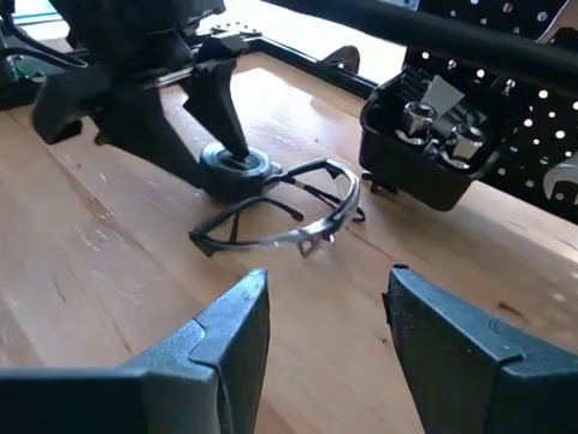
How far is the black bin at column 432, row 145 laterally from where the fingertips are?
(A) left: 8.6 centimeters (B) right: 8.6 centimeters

B

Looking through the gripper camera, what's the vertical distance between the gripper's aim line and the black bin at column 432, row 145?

Up: 0.8 centimeters

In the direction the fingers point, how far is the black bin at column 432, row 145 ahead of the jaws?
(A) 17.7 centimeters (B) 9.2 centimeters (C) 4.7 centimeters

A

